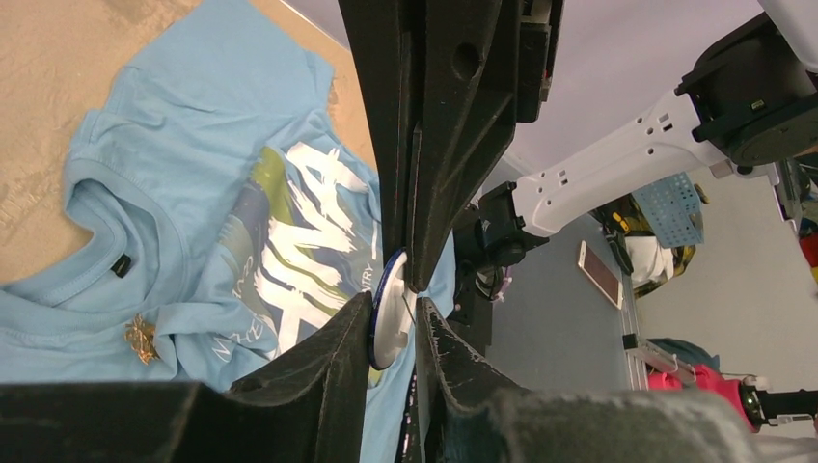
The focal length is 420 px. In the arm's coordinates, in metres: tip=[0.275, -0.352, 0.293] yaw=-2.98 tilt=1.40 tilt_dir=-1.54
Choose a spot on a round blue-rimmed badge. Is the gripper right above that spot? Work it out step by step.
Round blue-rimmed badge: at (391, 310)
Going straight down, the gripper lands at: (204, 395)
Offset right in the image ≈ -0.007 m (measured parallel to the ground, though from here the point appears right of the landing spot)
Offset up in the image ≈ -0.007 m (measured parallel to the ground, though from here the point appears above the landing spot)
Image right, in the arm's axes = (cos(yaw), sin(yaw)) = (cos(-2.98), sin(-2.98)) = (-0.987, -0.161)
Image up, in the arm's axes = (-sin(yaw), cos(yaw)) = (0.161, -0.987)
Move = offset right × image right + offset up × image up = -0.007 × (-0.987, -0.161) + (-0.007) × (0.161, -0.987) = (0.006, 0.008) m
New position = tip + move = (0.275, -0.352) + (0.006, 0.008) = (0.281, -0.344) m
Length of the move = √(0.006² + 0.008²) = 0.010 m
Lined up (within 0.02 m)? 0.010 < 0.02, so yes
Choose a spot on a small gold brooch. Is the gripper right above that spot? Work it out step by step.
Small gold brooch: at (142, 340)
Going straight down, the gripper lands at: (204, 395)
Offset right in the image ≈ -0.057 m
Offset up in the image ≈ 0.031 m
Image right, in the arm's axes = (cos(yaw), sin(yaw)) = (cos(-2.98), sin(-2.98)) = (-0.987, -0.161)
Image up, in the arm's axes = (-sin(yaw), cos(yaw)) = (0.161, -0.987)
Move = offset right × image right + offset up × image up = -0.057 × (-0.987, -0.161) + 0.031 × (0.161, -0.987) = (0.061, -0.021) m
New position = tip + move = (0.275, -0.352) + (0.061, -0.021) = (0.336, -0.373) m
Length of the move = √(0.061² + (-0.021)²) = 0.065 m
Lined up (within 0.02 m)? 0.065 ≥ 0.02, so no
